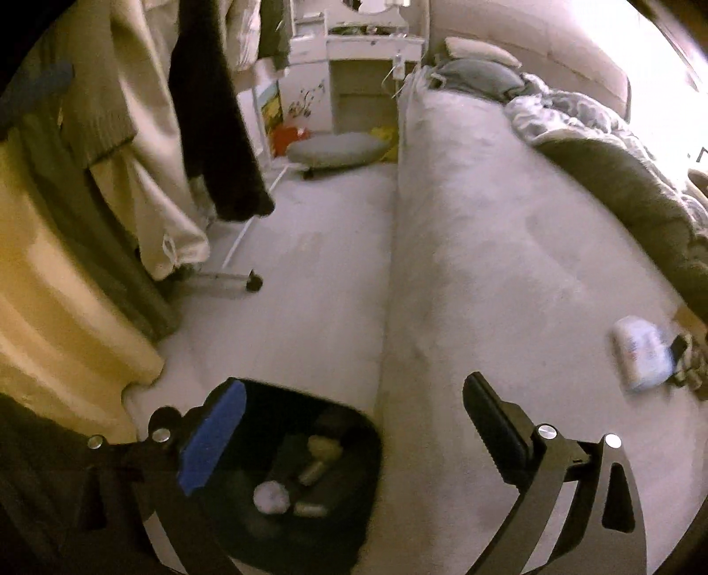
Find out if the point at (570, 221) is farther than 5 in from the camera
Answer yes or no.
Yes
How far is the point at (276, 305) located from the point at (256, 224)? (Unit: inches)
15.5
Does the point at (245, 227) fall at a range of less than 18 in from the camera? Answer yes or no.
No
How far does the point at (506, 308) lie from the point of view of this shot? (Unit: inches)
6.9
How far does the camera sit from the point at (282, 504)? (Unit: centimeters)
38.2
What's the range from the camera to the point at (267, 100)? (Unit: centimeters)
108.0
